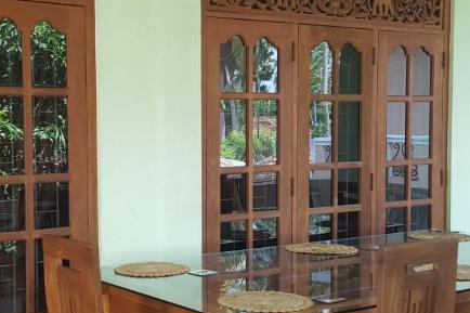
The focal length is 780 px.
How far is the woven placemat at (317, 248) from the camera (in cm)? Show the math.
Endpoints: (285, 248), (358, 249)
Real size ≈ 34.5 cm
Size in pixels = √((358 − 285)² + (249 − 248)²) = 73 px
Depth = focal length × real size / size in pixels = 780 × 34.5 / 73 = 368.6 cm
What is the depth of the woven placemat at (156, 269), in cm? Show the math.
Endpoints: (113, 269), (190, 269)
Real size ≈ 31.7 cm
Size in pixels = 190 − 113 = 77 px
Depth = focal length × real size / size in pixels = 780 × 31.7 / 77 = 321.1 cm
